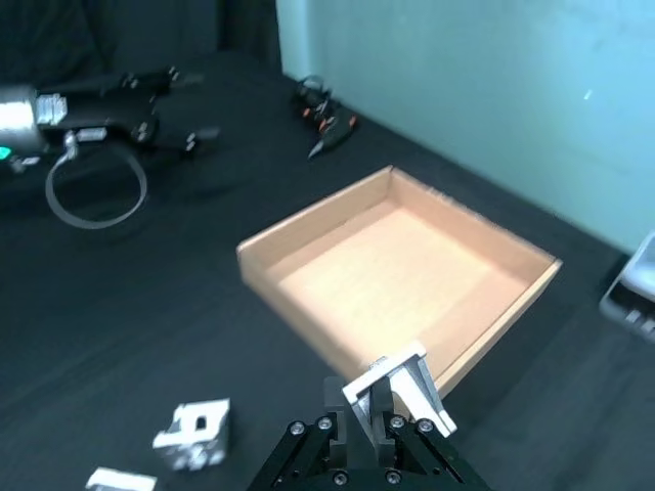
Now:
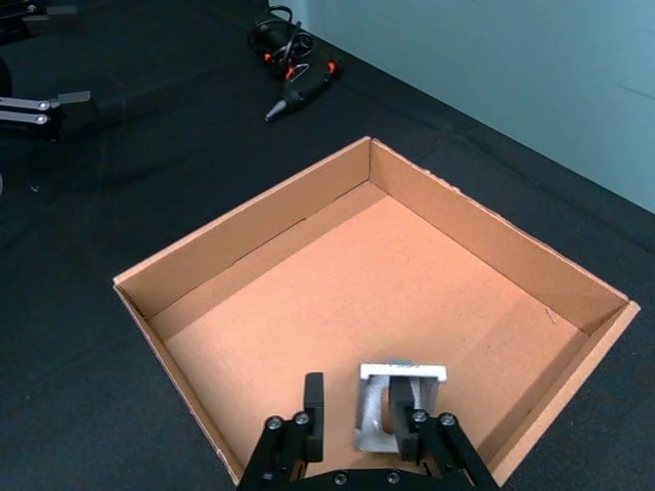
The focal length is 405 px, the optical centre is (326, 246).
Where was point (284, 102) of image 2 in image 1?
[321, 145]
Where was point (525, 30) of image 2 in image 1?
[488, 101]
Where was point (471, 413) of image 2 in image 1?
[465, 328]
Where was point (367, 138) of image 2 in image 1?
[390, 166]
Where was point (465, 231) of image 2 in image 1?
[455, 228]
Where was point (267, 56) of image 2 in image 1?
[306, 112]
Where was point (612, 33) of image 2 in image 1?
[549, 107]
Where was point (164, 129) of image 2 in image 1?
[232, 160]
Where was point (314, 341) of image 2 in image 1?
[363, 290]
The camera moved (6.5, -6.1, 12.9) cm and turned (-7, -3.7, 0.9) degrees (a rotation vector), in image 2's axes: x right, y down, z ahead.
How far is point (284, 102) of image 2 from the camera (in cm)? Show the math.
Same point in image 1: (321, 145)
Lens distortion: small
Corrected for the turn = (321, 145) rotated by (7, 3.7, -0.9) degrees = (345, 90)
Disparity in x = 345 − 284 = 61 px
Pixels from centre = 345 − 326 = 19 px
Depth = (focal length × move right − pixels from centre × move ahead) ÷ disparity = (405 × 6.5 − 19 × 12.9) ÷ 61 = (2632.5 − 245.1) ÷ 61 = 2387.4 ÷ 61 = 39.1 cm
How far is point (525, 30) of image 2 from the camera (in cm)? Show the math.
Same point in image 1: (488, 101)
Lens distortion: small
Corrected for the turn = (488, 101) rotated by (7, 3.7, -0.9) degrees = (526, 34)
Disparity in y = 34 − 30 = 4 px, too small to triangulate
Depth ≈ 56.8 cm
